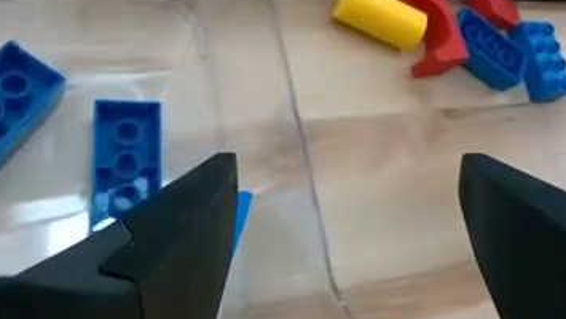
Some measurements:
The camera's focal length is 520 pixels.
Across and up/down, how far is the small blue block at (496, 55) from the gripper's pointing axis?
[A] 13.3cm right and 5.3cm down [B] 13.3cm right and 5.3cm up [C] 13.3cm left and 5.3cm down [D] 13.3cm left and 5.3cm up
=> [A]
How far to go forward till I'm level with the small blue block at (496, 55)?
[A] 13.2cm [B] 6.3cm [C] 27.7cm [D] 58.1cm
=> [C]
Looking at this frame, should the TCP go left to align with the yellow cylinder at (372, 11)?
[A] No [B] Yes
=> [A]
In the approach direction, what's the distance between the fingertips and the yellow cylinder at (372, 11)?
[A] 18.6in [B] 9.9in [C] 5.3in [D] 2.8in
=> [B]
